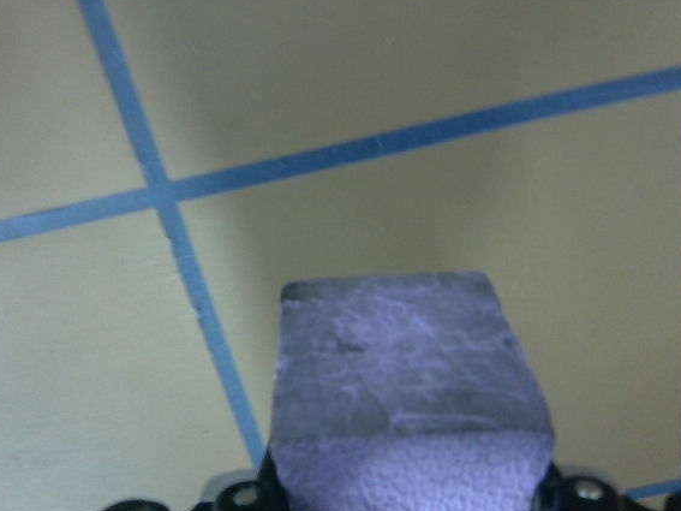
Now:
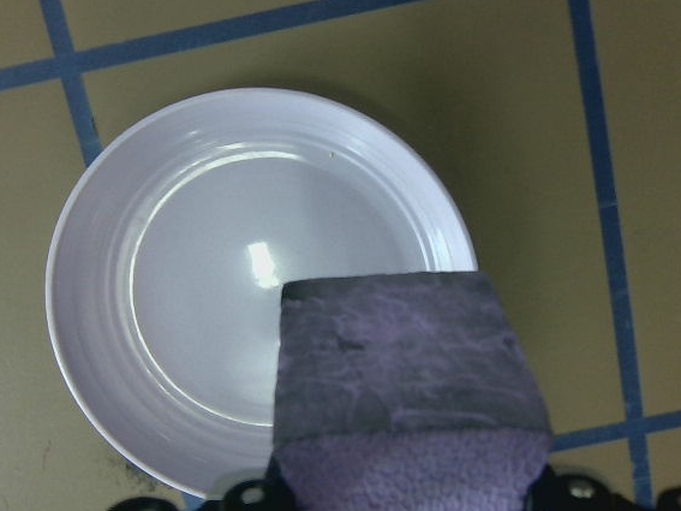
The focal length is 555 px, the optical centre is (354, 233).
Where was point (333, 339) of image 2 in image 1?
moved
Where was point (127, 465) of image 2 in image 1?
out of view
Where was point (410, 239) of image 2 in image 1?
out of view
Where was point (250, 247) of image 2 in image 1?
out of view
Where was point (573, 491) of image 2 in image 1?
on the gripper
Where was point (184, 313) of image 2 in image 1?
out of view
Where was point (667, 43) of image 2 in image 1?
out of view
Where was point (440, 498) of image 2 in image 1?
moved
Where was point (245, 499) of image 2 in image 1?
on the gripper
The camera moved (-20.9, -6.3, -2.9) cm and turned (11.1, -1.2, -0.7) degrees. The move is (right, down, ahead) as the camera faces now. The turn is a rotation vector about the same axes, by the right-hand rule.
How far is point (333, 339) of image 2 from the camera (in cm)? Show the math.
Match in image 1: it moved, so can't triangulate
Depth ≈ 14.0 cm
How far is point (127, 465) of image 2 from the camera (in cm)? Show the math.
Match in image 1: out of view, so can't triangulate
Depth ≈ 29.2 cm
